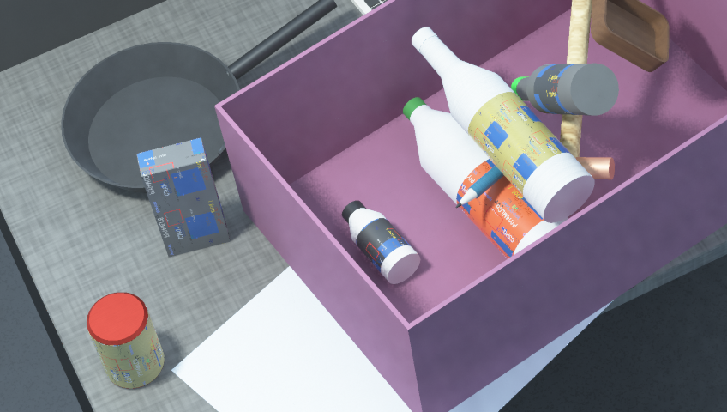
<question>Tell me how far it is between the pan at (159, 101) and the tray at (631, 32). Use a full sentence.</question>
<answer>The distance separating the pan at (159, 101) and the tray at (631, 32) is roughly 64cm.</answer>
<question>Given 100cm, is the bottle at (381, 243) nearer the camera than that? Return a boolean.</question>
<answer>false</answer>
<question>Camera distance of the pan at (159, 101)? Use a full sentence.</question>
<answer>The camera sees the pan at (159, 101) at a depth of 273cm.</answer>
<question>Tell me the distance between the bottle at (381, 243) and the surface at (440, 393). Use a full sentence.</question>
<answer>The surface at (440, 393) lies at a distance from the bottle at (381, 243) of about 23cm.</answer>
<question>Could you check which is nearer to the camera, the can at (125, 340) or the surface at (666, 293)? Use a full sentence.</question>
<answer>Comparing the can at (125, 340) with the surface at (666, 293), the nearer to the camera is the can at (125, 340).</answer>
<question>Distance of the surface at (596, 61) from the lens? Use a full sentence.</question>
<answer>The z-distance from the camera to the surface at (596, 61) is 269cm.</answer>
